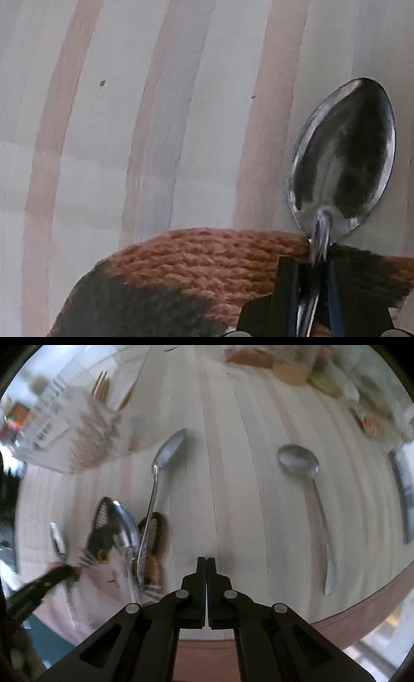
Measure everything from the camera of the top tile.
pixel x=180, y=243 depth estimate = 12 cm
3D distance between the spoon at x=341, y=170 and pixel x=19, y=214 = 12 cm
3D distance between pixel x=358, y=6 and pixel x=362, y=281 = 10 cm
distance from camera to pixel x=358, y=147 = 12 cm
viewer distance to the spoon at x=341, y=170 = 12 cm
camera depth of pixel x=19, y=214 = 13 cm
